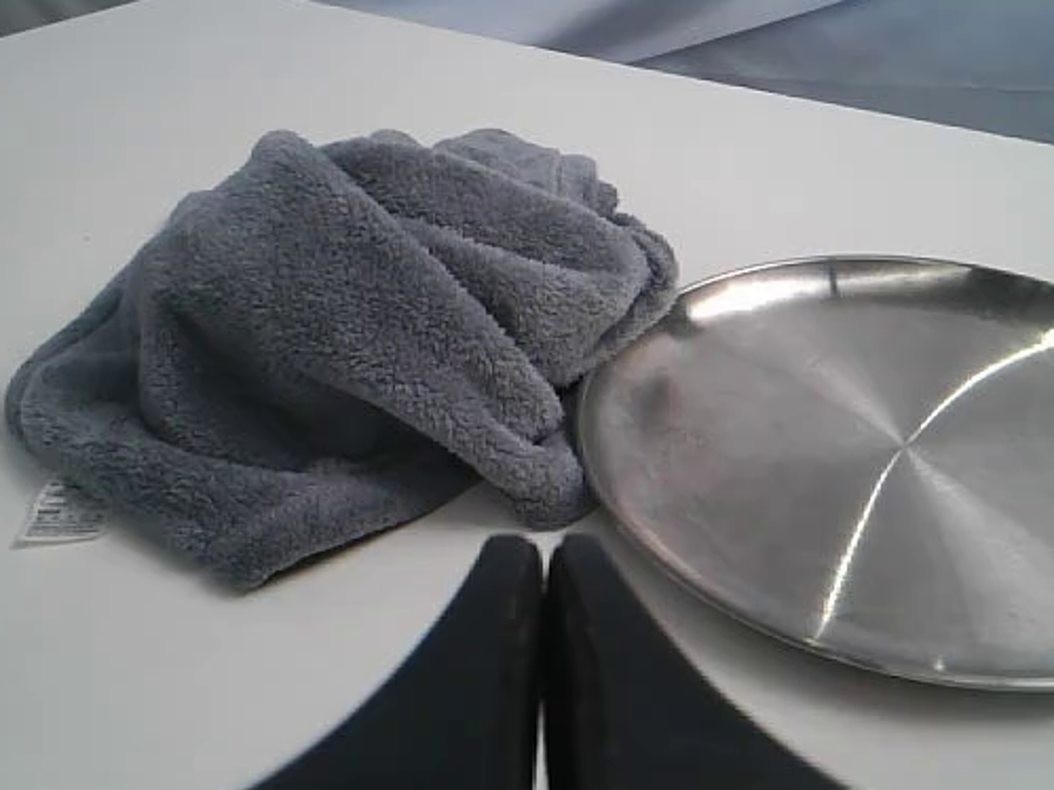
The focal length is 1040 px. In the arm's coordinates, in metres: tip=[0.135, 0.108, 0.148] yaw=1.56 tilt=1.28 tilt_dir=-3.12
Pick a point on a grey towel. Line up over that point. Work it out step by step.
Grey towel: pixel (351, 330)
Spot straight below the gripper: below the picture
Error right in the picture ≈ -0.070 m
Error up in the picture ≈ 0.222 m
Picture right, in the arm's axes = (cos(yaw), sin(yaw)) = (cos(1.56), sin(1.56)) = (0.011, 1.000)
Picture up, in the arm's axes = (-sin(yaw), cos(yaw)) = (-1.000, 0.011)
Move = error right * picture right + error up * picture up = -0.070 * (0.011, 1.000) + 0.222 * (-1.000, 0.011) = (-0.223, -0.068) m
Goal = tip + move = (0.135, 0.108) + (-0.223, -0.068) = (-0.088, 0.040) m
Length of the move = sqrt((-0.223)^2 + (-0.068)^2) = 0.233 m
Already lined up (within 0.02 m)? 0.233 >= 0.02, so no
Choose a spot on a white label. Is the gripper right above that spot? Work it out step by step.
White label: pixel (64, 516)
Spot straight below the gripper: below the picture
Error right in the picture ≈ -0.194 m
Error up in the picture ≈ 0.216 m
Picture right, in the arm's axes = (cos(yaw), sin(yaw)) = (cos(1.56), sin(1.56)) = (0.011, 1.000)
Picture up, in the arm's axes = (-sin(yaw), cos(yaw)) = (-1.000, 0.011)
Move = error right * picture right + error up * picture up = -0.194 * (0.011, 1.000) + 0.216 * (-1.000, 0.011) = (-0.218, -0.192) m
Goal = tip + move = (0.135, 0.108) + (-0.218, -0.192) = (-0.083, -0.084) m
Length of the move = sqrt((-0.218)^2 + (-0.192)^2) = 0.290 m
Lined up (within 0.02 m)? 0.290 >= 0.02, so no
